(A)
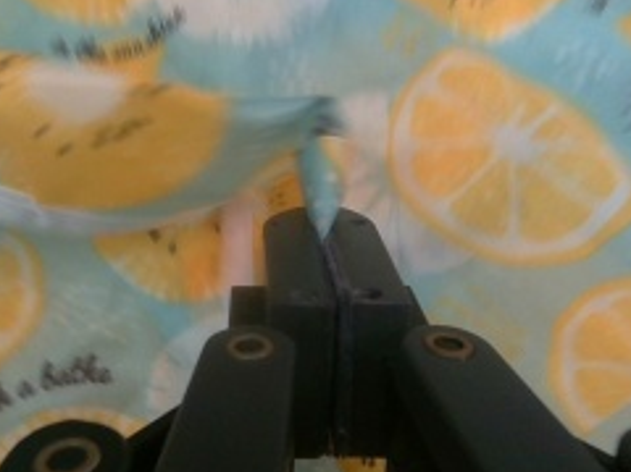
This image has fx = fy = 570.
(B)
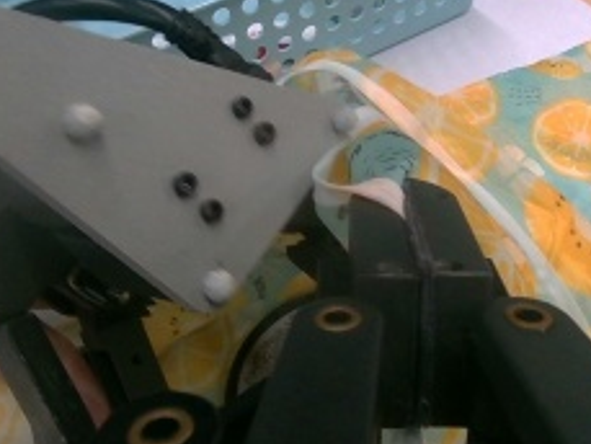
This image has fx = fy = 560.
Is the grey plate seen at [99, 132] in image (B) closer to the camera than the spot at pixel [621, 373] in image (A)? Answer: Yes.
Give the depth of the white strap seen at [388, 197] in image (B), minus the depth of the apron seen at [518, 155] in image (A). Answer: -27 millimetres.
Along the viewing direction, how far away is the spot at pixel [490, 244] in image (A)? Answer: Roughly 131 millimetres.
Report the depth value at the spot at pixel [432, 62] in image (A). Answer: Roughly 146 millimetres.
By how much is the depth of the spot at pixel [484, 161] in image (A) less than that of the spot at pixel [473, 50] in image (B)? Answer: 192 millimetres.
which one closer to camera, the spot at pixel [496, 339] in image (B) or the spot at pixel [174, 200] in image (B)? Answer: The spot at pixel [496, 339] in image (B).
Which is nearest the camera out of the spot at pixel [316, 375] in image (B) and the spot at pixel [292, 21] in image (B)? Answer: The spot at pixel [316, 375] in image (B).
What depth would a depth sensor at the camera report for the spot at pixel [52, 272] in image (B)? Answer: Roughly 141 millimetres.
